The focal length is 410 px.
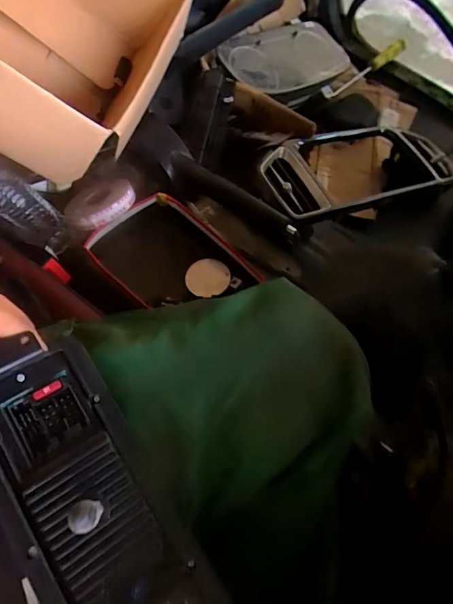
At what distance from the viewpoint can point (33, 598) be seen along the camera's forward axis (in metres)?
0.252

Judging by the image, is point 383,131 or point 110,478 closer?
point 110,478

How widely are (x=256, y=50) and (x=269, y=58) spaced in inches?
1.63

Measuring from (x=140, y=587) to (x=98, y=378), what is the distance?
137mm

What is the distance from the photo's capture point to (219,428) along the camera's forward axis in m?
0.310

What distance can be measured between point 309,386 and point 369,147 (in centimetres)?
68.4

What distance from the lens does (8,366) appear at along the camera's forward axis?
28.1cm

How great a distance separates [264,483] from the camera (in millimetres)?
318

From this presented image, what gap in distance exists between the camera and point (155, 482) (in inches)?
12.02

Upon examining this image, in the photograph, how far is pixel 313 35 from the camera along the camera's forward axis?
2.819 feet

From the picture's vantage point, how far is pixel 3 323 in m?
0.285

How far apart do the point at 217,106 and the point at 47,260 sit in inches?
15.09

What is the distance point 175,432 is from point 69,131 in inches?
13.61

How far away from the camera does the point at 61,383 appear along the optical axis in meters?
0.292

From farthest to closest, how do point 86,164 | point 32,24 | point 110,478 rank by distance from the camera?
1. point 32,24
2. point 86,164
3. point 110,478

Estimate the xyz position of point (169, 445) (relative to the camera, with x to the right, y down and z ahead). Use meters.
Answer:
(-0.043, 0.107, 0.306)

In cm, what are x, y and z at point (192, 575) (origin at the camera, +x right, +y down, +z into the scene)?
(-2.2, 17.6, 26.5)

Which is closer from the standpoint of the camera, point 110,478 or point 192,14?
point 110,478

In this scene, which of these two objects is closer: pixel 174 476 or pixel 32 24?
pixel 174 476

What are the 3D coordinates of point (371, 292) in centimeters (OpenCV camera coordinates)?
(14.6, -1.0, 41.2)

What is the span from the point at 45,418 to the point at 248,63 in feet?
2.511

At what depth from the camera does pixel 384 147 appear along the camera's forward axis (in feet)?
2.774

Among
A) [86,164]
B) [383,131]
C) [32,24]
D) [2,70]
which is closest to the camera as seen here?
[2,70]
